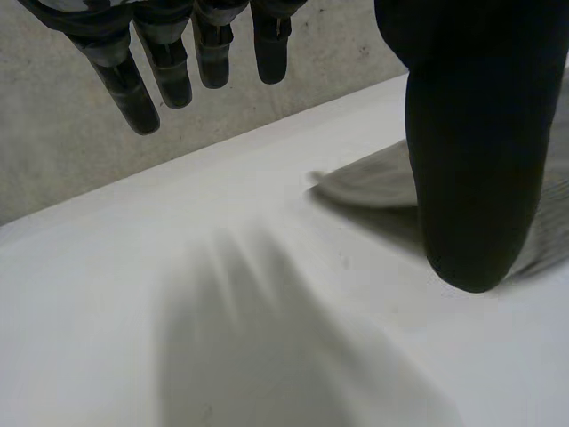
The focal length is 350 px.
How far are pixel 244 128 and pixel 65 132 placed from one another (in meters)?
0.311

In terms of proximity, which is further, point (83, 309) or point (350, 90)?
point (350, 90)

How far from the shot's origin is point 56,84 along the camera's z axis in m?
0.560

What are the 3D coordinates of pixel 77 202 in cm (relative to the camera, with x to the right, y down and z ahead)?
(-34.3, -2.3, 57.3)

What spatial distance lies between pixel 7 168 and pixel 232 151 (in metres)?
0.375

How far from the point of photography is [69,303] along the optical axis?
278 millimetres

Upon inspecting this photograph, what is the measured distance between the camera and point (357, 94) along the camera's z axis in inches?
27.96

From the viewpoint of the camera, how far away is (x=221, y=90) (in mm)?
652

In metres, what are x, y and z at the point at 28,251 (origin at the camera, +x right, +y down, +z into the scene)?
(-0.313, 0.042, 0.420)

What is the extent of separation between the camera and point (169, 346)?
20.5 centimetres

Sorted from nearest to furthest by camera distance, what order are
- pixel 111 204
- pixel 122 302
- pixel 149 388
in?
pixel 149 388 < pixel 122 302 < pixel 111 204

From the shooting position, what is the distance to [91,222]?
0.451 metres

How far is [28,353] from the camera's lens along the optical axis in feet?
0.768

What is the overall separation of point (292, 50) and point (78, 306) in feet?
1.921

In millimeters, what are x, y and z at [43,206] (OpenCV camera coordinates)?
(-430, -17, 614)

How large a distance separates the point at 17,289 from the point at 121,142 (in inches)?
14.02

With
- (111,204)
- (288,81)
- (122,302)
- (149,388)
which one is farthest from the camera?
(288,81)

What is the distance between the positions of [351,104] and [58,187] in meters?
0.552

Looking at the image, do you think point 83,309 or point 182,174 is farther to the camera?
point 182,174

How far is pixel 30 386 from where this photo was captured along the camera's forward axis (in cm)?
20.4

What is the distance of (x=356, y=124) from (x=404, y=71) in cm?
33.4

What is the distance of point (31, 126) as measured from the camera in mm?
568

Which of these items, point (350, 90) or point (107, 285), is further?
point (350, 90)
